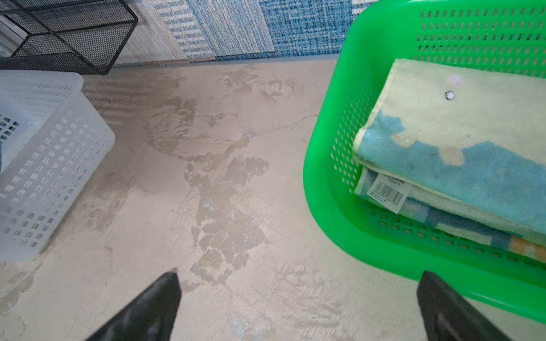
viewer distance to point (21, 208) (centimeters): 34.2
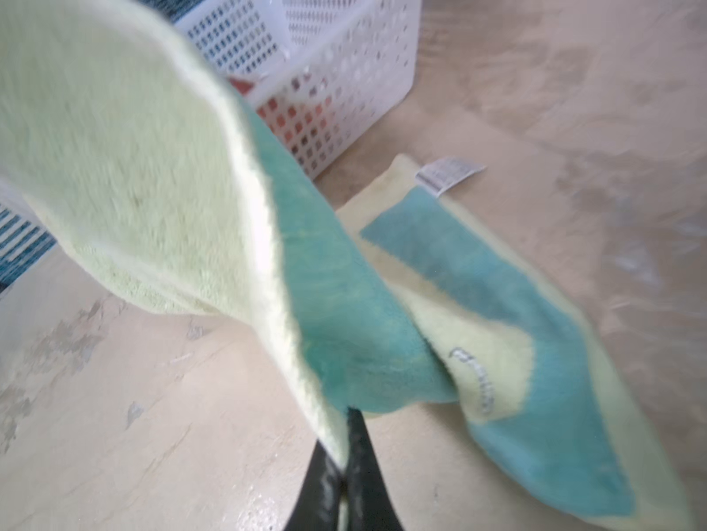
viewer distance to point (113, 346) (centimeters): 27.4
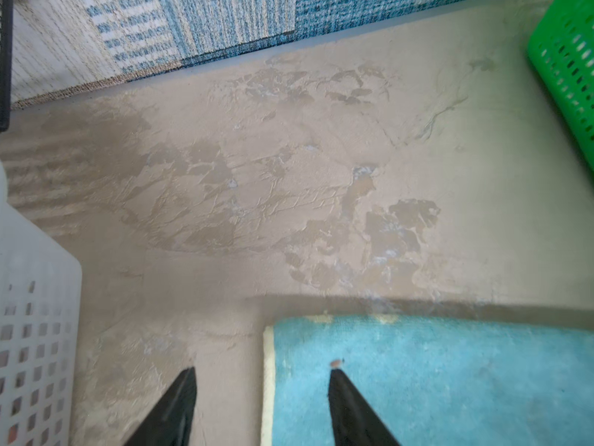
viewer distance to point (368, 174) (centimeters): 22.1
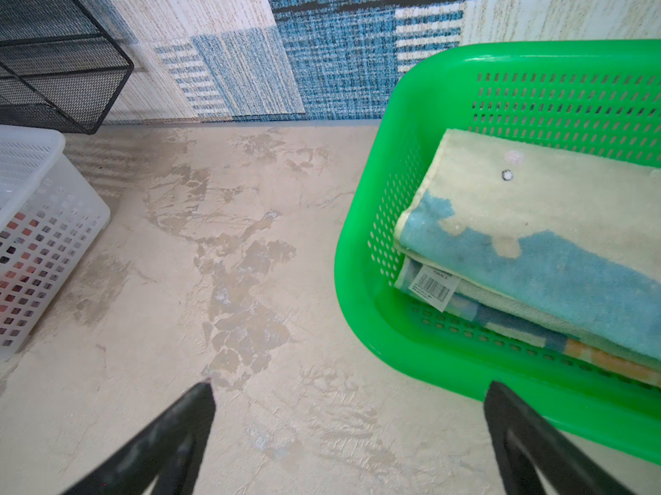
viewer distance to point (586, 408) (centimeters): 11.8
